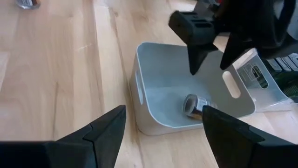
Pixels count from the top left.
Does the camera see point (x=163, y=11) from a shorter distance than point (x=65, y=61)? -> No.
Need depth of point (x=263, y=37) from the camera. Give it in millimeters. -> About 168 mm.
For my depth test, please say which of point (x=286, y=26) and point (x=106, y=110) is the farther object. -> Point (x=106, y=110).
How far is point (x=286, y=26) away from point (x=263, y=37)? Give it in millimeters. -> About 21 mm.
Kindly provide the distance between point (x=222, y=88) and point (x=227, y=120). Give it in millimeters. -> About 258 mm.
Which is further off, point (x=227, y=120) or point (x=222, y=88)? -> Point (x=222, y=88).
what's the real distance point (x=65, y=61) to point (x=106, y=110)
Give it in millimeters. -> About 117 mm.
